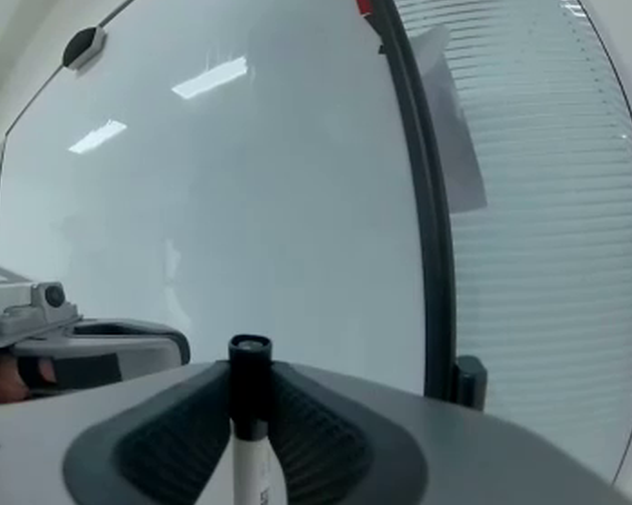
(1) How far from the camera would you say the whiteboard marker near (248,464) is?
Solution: Roughly 10.7 centimetres.
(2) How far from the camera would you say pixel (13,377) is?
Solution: Roughly 10.1 centimetres.
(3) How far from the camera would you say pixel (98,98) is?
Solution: Roughly 31.5 centimetres.
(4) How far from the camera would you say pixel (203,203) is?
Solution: Roughly 24.8 centimetres.
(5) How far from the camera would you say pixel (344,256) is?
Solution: Roughly 20.9 centimetres.
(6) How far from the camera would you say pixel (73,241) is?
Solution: Roughly 33.0 centimetres.
